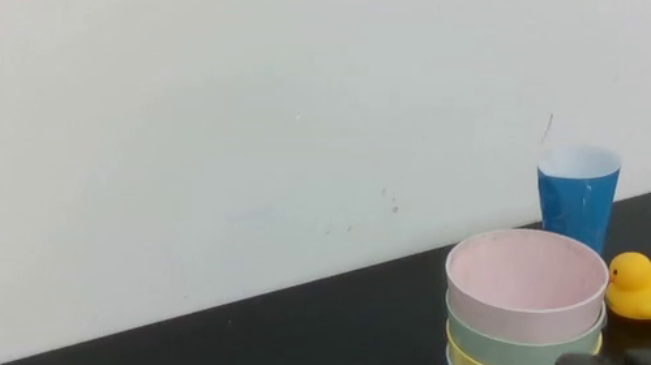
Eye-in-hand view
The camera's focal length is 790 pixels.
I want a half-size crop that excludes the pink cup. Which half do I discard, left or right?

Right.

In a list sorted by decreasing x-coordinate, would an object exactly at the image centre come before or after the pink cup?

After.

